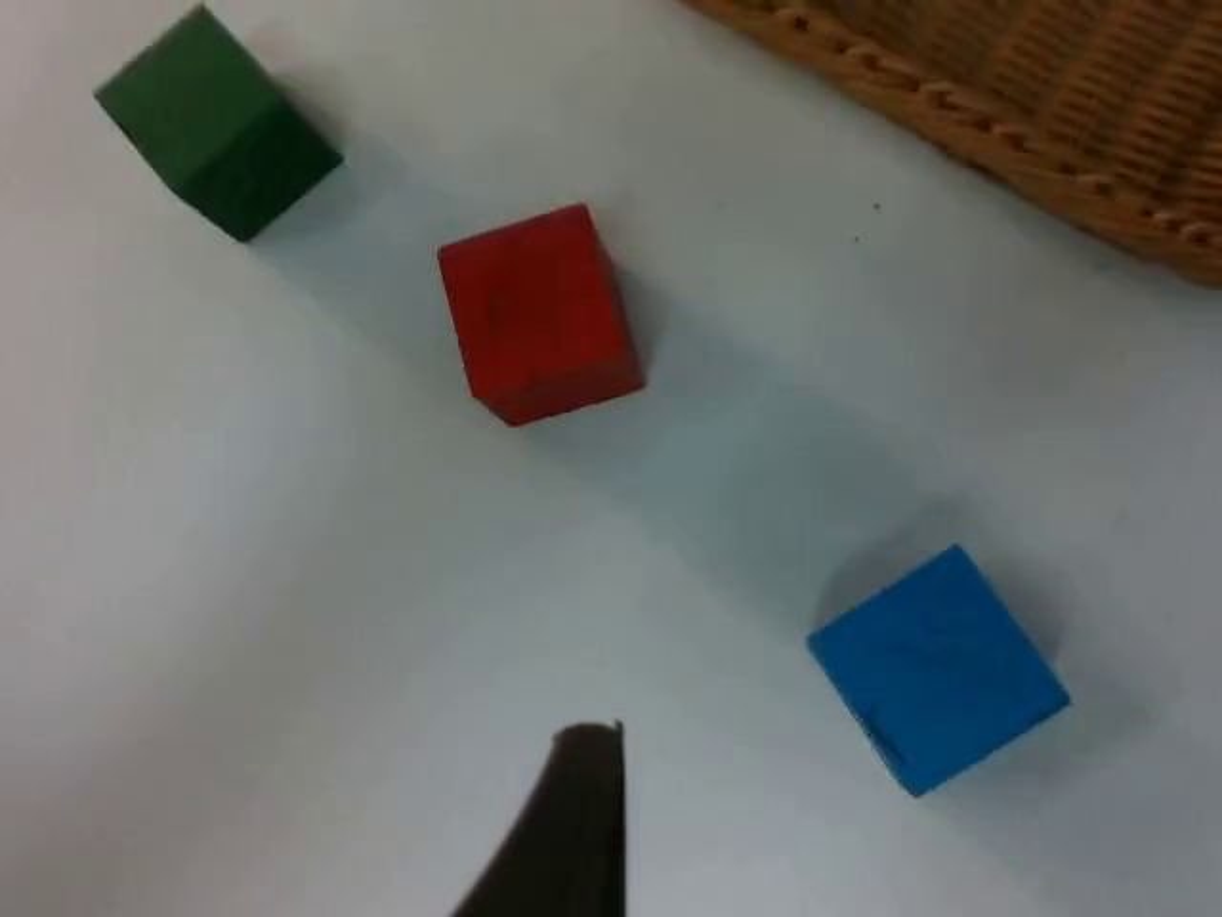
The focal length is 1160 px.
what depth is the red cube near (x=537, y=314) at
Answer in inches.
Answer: 13.5 in
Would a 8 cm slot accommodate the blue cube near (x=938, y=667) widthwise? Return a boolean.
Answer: True
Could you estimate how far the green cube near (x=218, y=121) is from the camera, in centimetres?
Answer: 37.2 cm
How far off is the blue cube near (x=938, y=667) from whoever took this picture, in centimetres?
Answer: 30.9 cm
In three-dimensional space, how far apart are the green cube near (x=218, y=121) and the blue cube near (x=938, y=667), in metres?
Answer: 0.275 m
